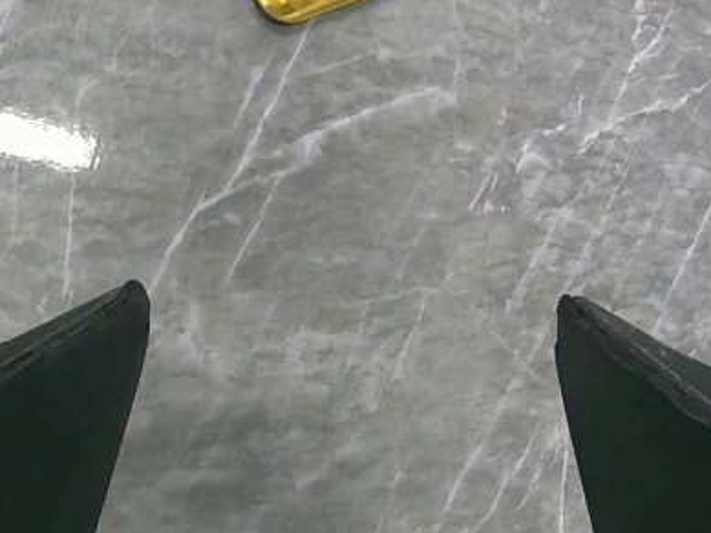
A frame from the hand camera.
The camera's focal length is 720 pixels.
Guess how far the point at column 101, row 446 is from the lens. It's roughly 130 millimetres from the lens.
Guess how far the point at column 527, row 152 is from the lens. It's roughly 418 millimetres from the lens.
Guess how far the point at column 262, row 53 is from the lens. It's roughly 355 millimetres from the lens.
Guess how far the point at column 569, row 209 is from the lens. It's roughly 431 millimetres from the lens.
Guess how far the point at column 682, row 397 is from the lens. It's roughly 90 millimetres from the lens.
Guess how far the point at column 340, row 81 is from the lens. It's roughly 372 millimetres from the lens.
